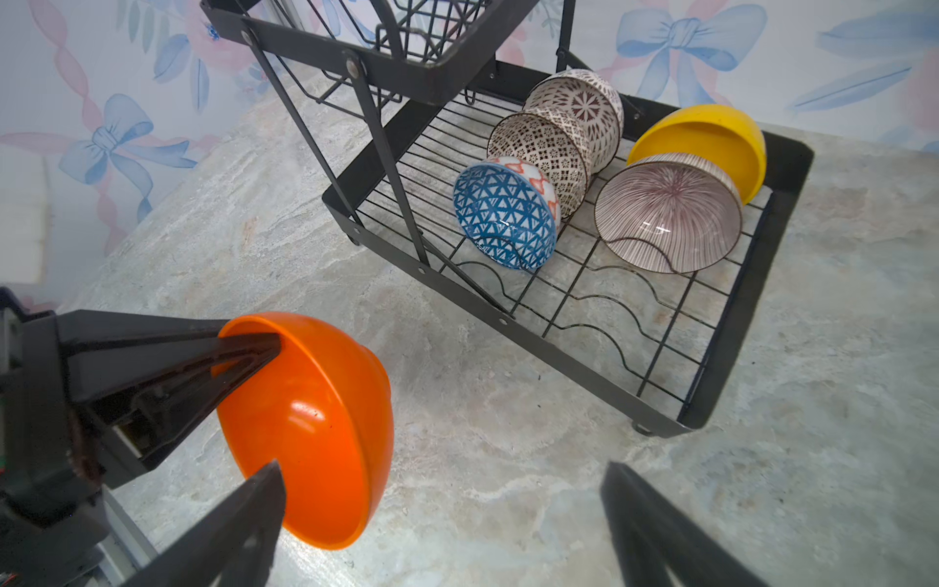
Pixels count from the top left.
1. Hit the yellow bowl at (712, 131) sideways toward the farthest side edge of the frame. Which way is that, right or left?
Left.
2. Where would you grab the orange bowl at (308, 414), its right or left side, to pull it in toward the middle of the image?
Right.
